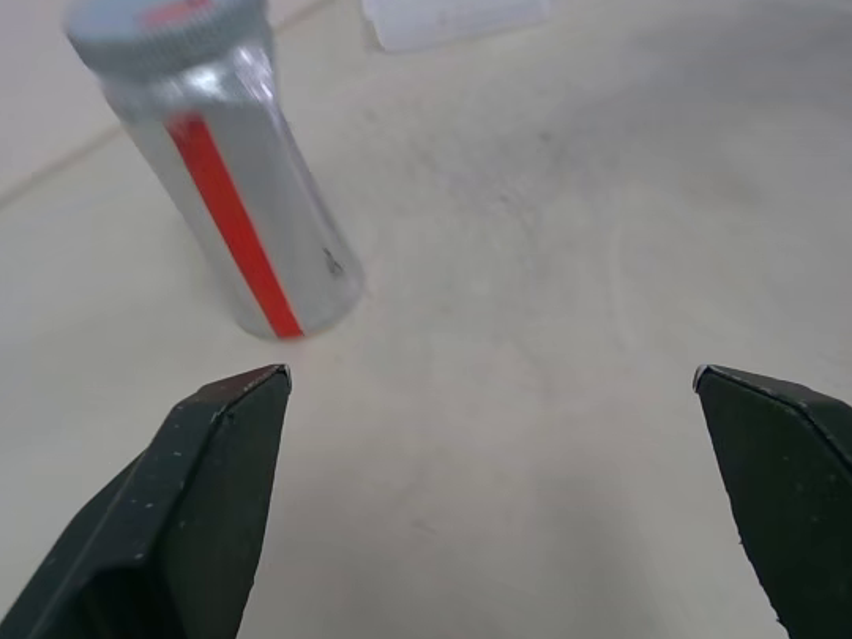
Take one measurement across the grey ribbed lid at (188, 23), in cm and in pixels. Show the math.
Real size ≈ 4.7 cm
Endpoints: (65, 23), (264, 23)
Size in the image = 264 - 65 = 199 px
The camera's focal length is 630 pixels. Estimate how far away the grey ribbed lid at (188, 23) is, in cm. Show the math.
Depth = focal length · real size / size in the image = 630 · 4.7 / 199 = 14.9 cm
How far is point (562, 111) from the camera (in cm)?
27.6
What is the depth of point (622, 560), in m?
0.149
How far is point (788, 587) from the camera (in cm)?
7.8
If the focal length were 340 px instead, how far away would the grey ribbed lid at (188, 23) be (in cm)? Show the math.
Depth = focal length · real size / size in the image = 340 · 4.7 / 199 = 8.0 cm
